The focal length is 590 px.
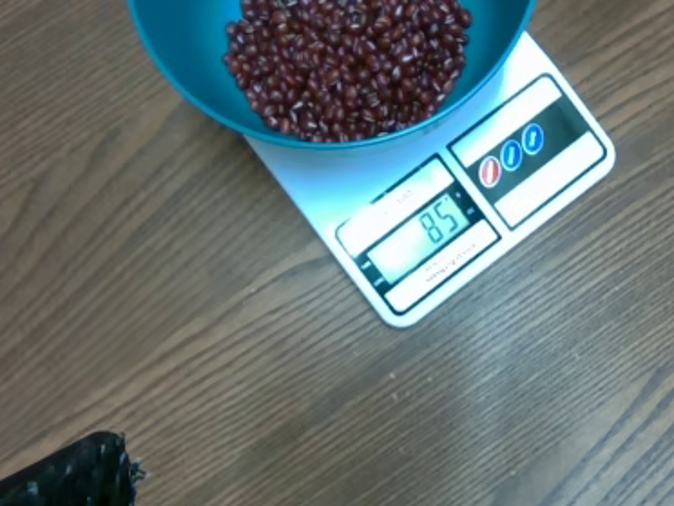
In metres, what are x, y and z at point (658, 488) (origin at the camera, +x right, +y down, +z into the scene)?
(0.166, 0.122, 0.282)

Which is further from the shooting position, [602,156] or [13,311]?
[13,311]

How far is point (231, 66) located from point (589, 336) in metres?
0.23

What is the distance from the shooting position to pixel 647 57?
31.3 centimetres

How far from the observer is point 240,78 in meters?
0.29

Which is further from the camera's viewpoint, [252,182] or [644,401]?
[252,182]

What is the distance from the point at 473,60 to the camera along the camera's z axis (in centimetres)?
27.8

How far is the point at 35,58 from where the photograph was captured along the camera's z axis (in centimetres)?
36.4

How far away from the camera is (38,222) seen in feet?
1.15

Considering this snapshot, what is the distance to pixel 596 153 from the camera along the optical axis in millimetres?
294

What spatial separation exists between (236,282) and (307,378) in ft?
0.21

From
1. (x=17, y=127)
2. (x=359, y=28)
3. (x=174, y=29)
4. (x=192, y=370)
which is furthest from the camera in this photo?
(x=17, y=127)

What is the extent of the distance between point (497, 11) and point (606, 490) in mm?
245

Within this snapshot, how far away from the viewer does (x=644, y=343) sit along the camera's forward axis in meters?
0.29

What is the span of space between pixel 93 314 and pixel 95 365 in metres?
0.03

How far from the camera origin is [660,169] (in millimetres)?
303

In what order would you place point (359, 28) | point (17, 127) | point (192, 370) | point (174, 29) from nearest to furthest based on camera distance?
point (174, 29)
point (359, 28)
point (192, 370)
point (17, 127)

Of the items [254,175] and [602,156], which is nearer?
[602,156]

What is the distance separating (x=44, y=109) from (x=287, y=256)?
0.17 meters

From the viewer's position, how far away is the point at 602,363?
0.966ft

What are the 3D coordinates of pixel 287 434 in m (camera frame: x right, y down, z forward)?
(-0.025, 0.095, 0.313)

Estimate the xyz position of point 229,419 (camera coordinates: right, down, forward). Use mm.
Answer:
(-55, 88, 318)

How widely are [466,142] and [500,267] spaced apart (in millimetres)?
69
